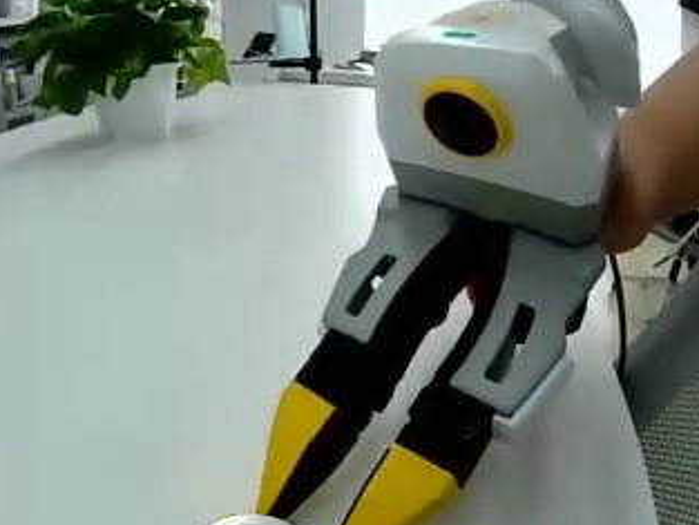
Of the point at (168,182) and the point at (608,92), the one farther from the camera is the point at (168,182).
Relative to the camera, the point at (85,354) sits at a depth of 21.3 cm.
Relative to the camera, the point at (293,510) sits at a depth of 14.3 cm.
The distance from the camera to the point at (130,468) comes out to 15.5 cm.
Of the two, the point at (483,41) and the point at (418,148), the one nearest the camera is the point at (483,41).
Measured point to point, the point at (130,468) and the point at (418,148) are 15.6 cm apart.
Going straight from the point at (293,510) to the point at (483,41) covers 15.6 cm.
